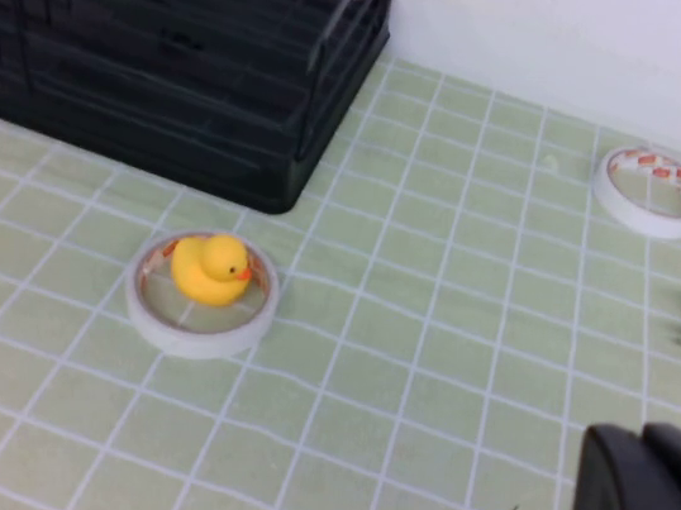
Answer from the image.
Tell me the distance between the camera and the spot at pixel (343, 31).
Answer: 0.675 meters
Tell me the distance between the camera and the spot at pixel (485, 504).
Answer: 0.419 meters
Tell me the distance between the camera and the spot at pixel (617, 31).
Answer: 0.660 meters
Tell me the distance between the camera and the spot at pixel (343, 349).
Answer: 0.472 meters
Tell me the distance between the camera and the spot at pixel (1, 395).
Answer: 0.411 meters
